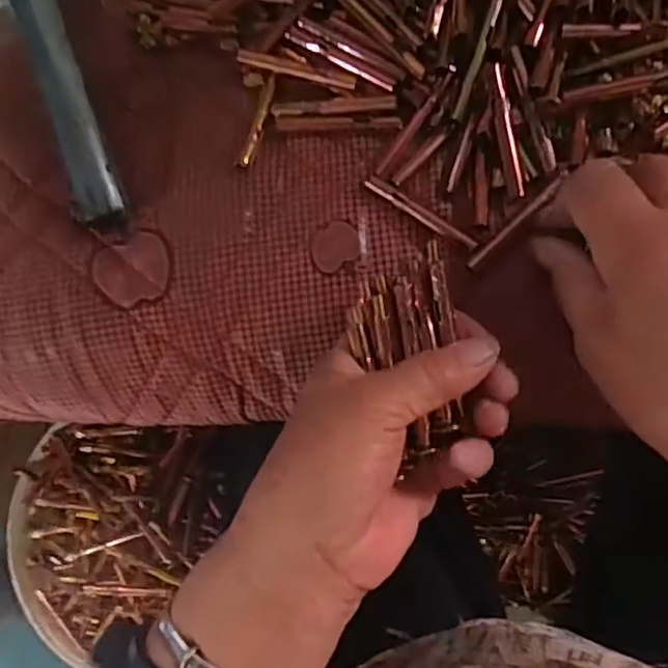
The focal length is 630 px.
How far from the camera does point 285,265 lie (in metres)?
0.29

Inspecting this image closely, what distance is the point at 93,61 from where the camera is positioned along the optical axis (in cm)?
31.6

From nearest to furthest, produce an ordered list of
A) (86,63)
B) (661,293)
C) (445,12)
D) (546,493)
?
(661,293) < (445,12) < (86,63) < (546,493)

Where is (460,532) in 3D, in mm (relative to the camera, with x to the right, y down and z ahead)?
(76, 120, 382)

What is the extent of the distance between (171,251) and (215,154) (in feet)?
0.17

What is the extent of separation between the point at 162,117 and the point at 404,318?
15.9 cm

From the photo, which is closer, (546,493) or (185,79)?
(185,79)

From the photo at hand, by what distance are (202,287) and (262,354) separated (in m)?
0.04

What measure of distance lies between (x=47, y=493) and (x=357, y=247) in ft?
1.31

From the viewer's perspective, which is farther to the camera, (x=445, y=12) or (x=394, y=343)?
(x=445, y=12)

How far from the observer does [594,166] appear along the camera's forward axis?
0.768ft

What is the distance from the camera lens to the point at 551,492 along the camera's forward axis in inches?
25.38

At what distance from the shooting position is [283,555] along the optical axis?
0.683ft

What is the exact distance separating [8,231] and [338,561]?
0.22 metres

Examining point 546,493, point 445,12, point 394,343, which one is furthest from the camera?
point 546,493

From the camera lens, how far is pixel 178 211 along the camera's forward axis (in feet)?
0.96

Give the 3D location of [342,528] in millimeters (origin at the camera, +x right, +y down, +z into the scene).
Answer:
(3, 65, 212)

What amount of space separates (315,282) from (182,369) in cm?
7.6

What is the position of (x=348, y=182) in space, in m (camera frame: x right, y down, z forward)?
(0.007, -0.071, 0.296)

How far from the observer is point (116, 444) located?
0.54m

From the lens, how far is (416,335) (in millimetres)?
250

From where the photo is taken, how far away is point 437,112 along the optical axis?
0.29 metres

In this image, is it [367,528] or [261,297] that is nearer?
[367,528]
